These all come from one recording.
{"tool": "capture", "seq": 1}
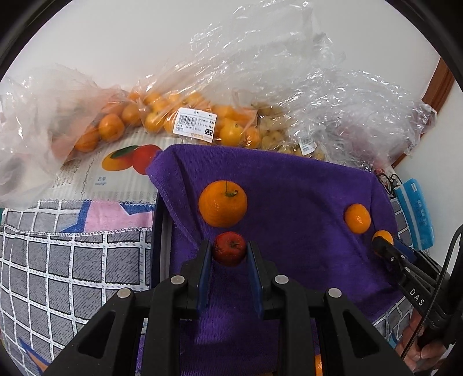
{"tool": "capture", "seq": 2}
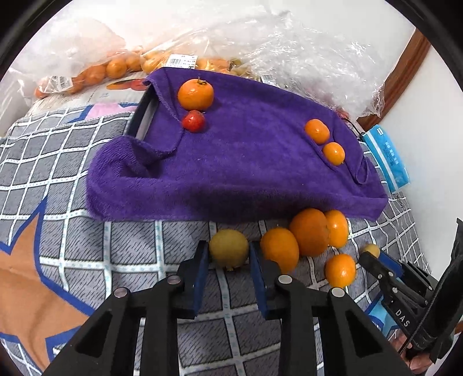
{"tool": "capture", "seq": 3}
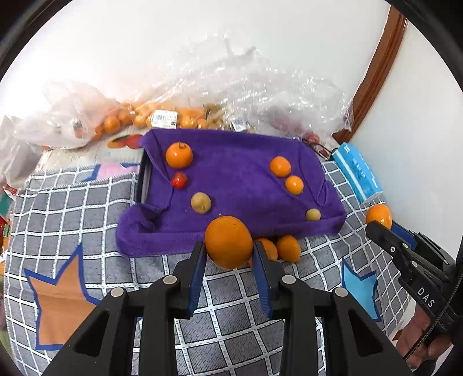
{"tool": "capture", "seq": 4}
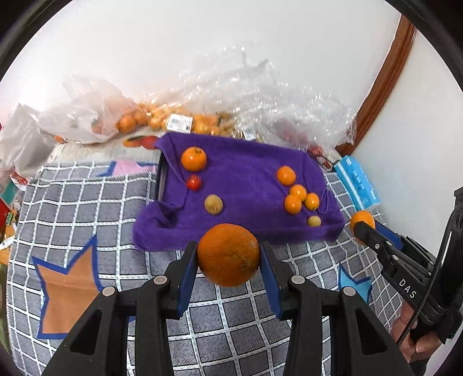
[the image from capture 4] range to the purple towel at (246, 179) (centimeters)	32.9
